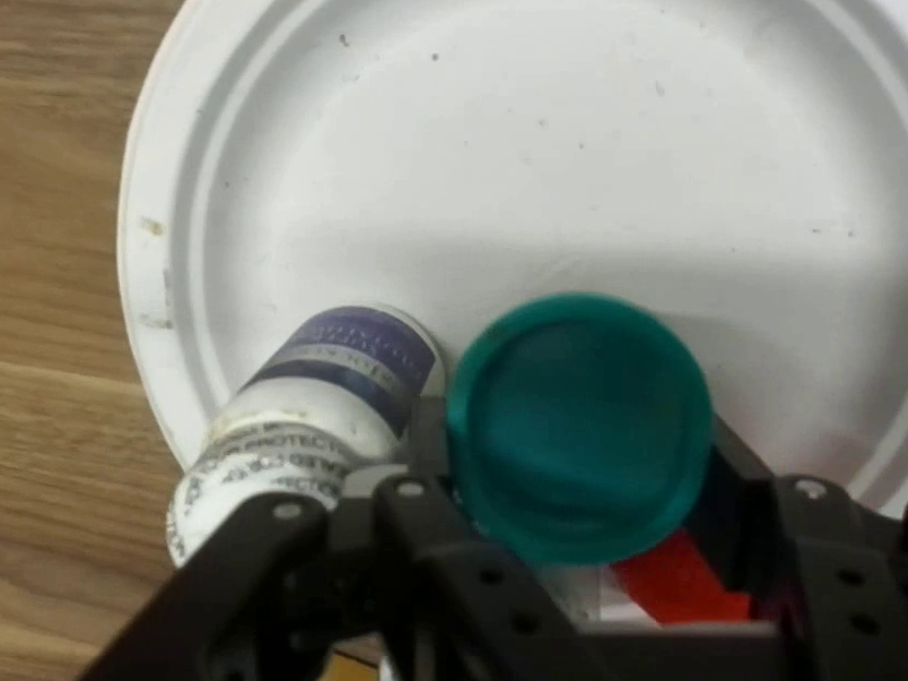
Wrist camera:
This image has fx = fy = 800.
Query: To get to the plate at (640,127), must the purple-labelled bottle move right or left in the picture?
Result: right
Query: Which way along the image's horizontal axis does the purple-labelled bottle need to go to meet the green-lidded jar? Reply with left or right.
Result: right
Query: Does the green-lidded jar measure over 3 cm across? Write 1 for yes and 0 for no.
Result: 1
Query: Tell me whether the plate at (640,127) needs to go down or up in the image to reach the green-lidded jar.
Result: down
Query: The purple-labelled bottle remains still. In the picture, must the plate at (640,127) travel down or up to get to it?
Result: down
